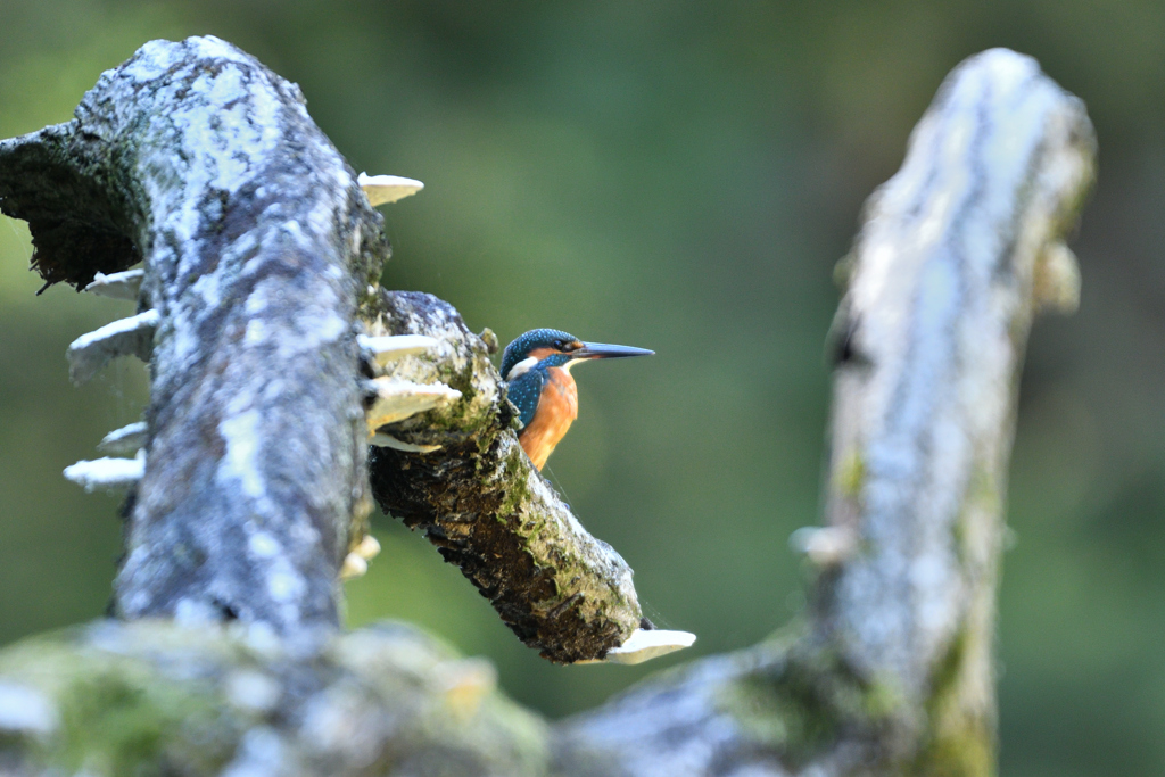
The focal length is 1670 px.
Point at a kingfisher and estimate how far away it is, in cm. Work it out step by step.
Position in the image: (550, 385)
Opposite edges: (522, 448), (572, 335)
Apparent size = √((572 - 522)² + (448 - 335)²) = 124 px
Actual size ≈ 5.9 cm
Distance from the camera = focal length × actual size / apparent size = 1670 × 5.9 / 124 = 79.5 cm
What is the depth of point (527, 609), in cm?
56.1
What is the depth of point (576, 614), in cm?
56.0
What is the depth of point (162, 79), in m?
0.482
